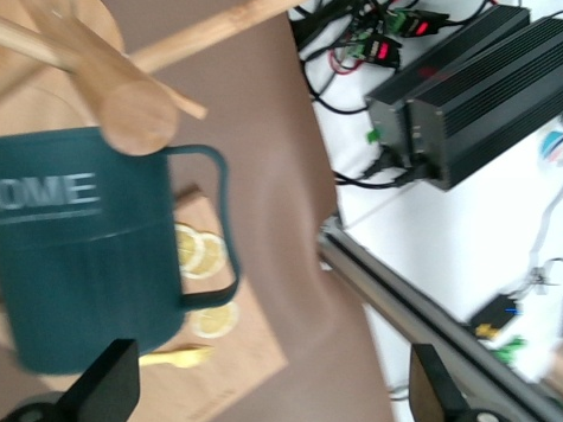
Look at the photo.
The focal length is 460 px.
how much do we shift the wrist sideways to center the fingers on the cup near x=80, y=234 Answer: 74 mm to the left.
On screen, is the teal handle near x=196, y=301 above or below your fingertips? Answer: Above.
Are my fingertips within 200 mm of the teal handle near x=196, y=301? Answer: Yep.
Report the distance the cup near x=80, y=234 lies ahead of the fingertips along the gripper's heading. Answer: Approx. 11 mm.
